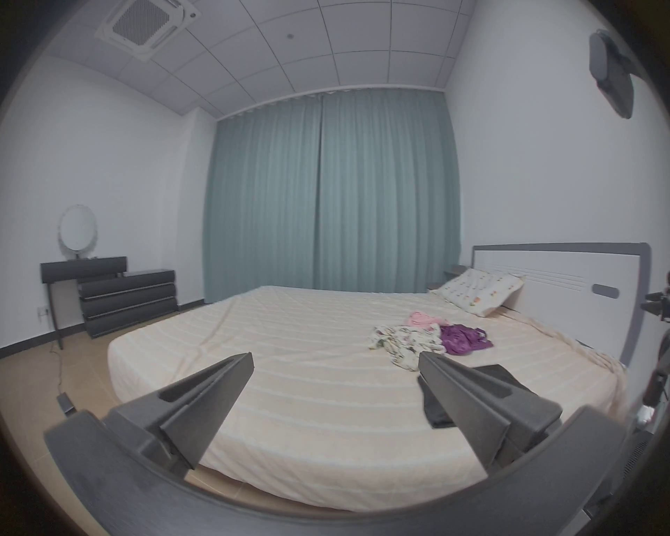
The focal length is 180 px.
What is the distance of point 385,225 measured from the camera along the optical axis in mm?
1847

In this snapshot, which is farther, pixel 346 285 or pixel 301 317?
pixel 346 285

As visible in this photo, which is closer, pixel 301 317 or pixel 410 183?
pixel 301 317

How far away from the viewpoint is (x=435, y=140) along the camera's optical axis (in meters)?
1.659

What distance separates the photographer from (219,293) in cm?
226.2

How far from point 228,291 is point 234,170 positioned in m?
1.667

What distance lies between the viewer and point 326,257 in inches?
78.03

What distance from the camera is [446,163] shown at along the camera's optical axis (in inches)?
65.29

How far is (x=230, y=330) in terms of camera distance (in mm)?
737

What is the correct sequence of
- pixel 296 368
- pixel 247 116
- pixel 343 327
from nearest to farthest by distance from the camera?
pixel 296 368 < pixel 343 327 < pixel 247 116

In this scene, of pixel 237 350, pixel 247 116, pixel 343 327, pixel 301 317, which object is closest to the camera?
pixel 237 350

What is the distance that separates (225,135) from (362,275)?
286.1cm

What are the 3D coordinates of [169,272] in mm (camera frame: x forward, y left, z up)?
(1749, 2027, -52)

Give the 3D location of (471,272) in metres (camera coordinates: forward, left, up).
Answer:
(1.320, -1.174, -0.039)

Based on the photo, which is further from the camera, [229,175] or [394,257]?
[229,175]

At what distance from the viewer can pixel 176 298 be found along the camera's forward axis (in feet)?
6.024

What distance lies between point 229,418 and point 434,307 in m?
1.252

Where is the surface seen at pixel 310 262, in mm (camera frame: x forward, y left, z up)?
(2003, 268, 58)

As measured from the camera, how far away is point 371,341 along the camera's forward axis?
667 millimetres

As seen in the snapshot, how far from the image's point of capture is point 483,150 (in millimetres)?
1123

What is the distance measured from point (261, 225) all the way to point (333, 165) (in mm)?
1097

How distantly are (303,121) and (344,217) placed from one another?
1.393 m

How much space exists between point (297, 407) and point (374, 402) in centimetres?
19.0
